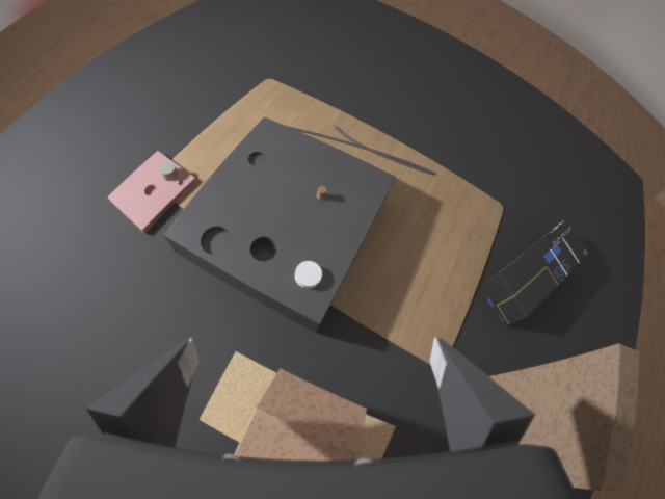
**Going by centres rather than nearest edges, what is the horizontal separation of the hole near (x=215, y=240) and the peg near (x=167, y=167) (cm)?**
~13.2cm

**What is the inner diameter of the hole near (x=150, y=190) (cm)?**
~1.7cm

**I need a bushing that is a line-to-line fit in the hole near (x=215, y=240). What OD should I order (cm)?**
~3.1cm

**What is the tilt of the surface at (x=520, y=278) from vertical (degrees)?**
~90°

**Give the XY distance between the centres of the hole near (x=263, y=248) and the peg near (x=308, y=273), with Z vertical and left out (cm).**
~5.1cm

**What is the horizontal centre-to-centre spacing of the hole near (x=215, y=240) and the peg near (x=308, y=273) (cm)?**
~9.7cm

